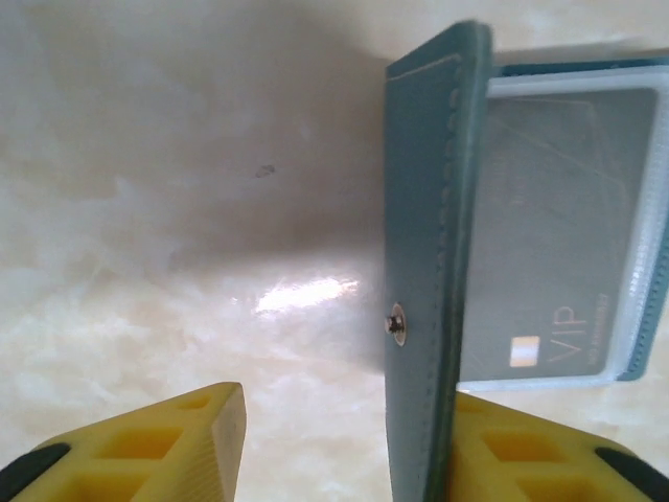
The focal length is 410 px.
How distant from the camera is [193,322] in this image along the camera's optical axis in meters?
0.14

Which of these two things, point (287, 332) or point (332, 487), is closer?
point (287, 332)

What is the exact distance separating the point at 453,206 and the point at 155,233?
0.11 meters

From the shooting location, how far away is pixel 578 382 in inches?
5.28

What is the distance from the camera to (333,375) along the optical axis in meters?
0.15

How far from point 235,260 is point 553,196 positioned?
0.316 ft

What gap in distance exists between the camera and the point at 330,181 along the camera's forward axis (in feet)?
0.41

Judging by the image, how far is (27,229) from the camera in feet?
0.43

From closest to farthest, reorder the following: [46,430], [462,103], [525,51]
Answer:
[462,103] → [525,51] → [46,430]

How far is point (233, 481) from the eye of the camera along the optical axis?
0.09m

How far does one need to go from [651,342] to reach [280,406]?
13.1 centimetres

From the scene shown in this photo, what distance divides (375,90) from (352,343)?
83 mm

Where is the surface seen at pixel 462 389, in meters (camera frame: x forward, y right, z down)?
(0.135, 0.045, 0.045)

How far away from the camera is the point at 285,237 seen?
131 millimetres

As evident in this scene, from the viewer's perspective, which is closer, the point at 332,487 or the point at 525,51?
the point at 525,51

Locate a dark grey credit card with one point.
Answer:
(554,251)

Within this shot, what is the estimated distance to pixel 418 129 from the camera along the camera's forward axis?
7.0 centimetres

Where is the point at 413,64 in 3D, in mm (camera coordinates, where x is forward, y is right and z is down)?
(75, 16, -35)
